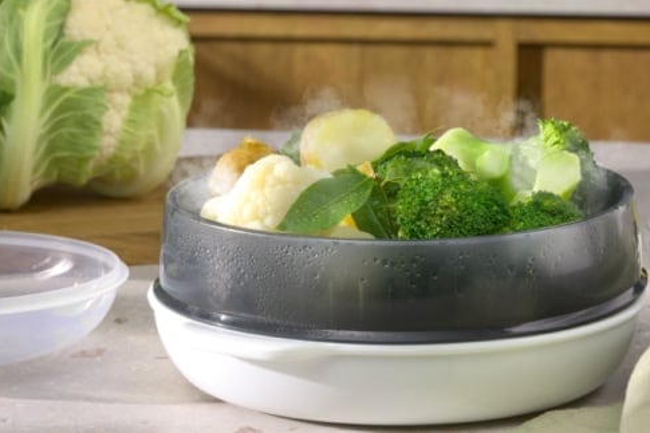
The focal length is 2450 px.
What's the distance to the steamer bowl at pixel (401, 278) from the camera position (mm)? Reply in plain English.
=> Roughly 1157 mm from the viewpoint.
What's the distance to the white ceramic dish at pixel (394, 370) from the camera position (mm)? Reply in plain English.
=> Roughly 1163 mm from the viewpoint.
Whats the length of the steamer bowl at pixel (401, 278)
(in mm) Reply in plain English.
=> Roughly 229 mm at its longest.
